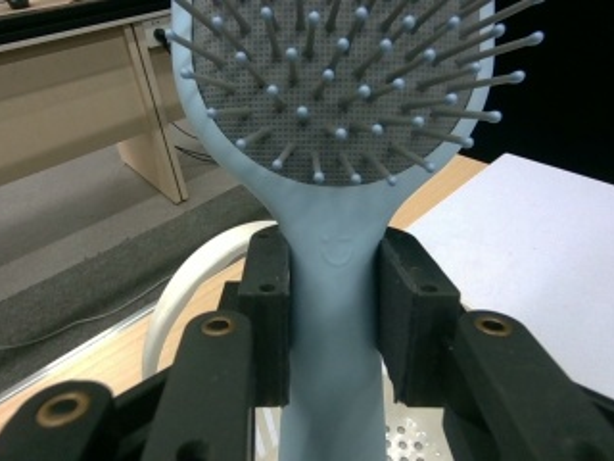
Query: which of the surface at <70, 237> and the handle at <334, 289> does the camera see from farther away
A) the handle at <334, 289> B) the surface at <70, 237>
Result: B
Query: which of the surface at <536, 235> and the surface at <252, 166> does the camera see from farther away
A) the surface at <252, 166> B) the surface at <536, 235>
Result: B
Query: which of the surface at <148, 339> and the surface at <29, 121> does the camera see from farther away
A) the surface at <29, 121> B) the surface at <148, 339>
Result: A
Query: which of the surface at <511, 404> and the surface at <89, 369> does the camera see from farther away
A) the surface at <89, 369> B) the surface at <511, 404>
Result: A
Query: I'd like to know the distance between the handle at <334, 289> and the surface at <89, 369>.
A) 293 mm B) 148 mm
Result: A
